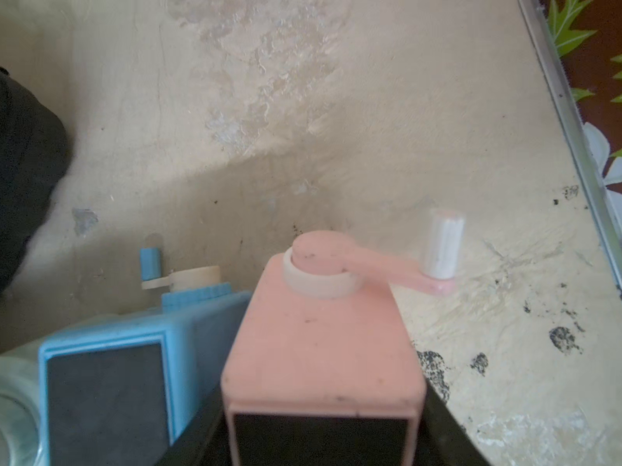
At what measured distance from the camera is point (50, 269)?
172 millimetres

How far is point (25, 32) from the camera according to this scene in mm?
188

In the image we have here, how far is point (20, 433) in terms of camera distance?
94 millimetres

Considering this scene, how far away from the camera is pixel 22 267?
0.564 feet

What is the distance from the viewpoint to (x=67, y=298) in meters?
0.17

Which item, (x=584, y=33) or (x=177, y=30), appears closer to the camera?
(x=177, y=30)

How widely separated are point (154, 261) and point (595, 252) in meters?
0.30

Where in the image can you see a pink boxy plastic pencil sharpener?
(320, 343)

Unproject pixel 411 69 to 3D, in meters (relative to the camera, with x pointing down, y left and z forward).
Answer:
(-0.112, -0.074, 0.190)

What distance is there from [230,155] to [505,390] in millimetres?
234

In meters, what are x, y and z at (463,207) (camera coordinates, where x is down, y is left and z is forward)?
(-0.016, -0.106, 0.179)

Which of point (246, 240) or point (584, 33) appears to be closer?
point (246, 240)

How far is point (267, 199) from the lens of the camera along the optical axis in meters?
0.18

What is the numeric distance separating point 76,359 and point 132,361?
0.76 inches

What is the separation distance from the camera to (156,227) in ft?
0.57

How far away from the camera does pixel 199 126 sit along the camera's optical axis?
182 mm

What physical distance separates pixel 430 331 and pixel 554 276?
9.4cm

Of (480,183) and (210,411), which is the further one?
(480,183)

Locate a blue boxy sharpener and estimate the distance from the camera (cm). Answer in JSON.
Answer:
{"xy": [105, 386], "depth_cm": 8.5}
